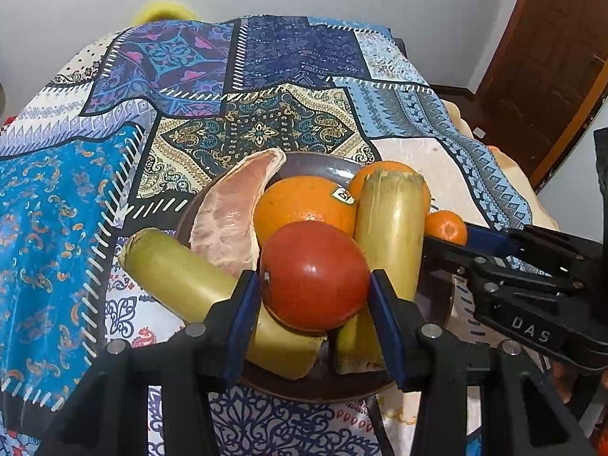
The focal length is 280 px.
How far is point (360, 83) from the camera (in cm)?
37.8
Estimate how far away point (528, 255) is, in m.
0.151
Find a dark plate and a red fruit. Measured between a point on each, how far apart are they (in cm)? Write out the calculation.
Dark plate: pixel (321, 385), depth ≈ 12.8 cm
Red fruit: pixel (314, 270), depth ≈ 10.6 cm
Gap in the image plane ≈ 7.2 cm
Depth gap = 12.8 − 10.6 = 2.2 cm
Total distance = √(gap in the image plane² + depth gap²) = √(7.2² + 2.2²) = 7.5 cm
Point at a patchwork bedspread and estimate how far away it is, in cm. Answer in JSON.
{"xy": [157, 108], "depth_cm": 26.4}
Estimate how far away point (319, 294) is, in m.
0.105
